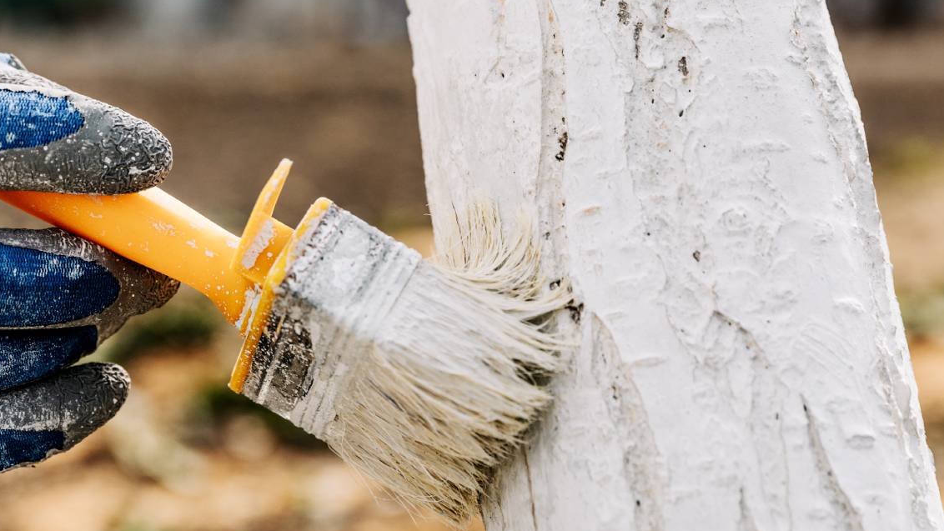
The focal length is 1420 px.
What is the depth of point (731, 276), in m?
0.316
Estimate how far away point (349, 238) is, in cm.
34.1
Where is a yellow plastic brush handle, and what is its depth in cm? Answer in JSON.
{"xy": [83, 216], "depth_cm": 37.8}
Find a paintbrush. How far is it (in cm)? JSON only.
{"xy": [323, 312], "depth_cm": 33.6}
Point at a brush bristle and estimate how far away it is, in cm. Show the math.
Location: (454, 373)
Endpoints: (395, 496), (524, 234)
Apparent size = √((524 − 395)² + (496 − 234)²) = 292 px
True size ≈ 6.9 cm
Depth = focal length × true size / apparent size = 1420 × 6.9 / 292 = 33.6 cm
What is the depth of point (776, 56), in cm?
32.1
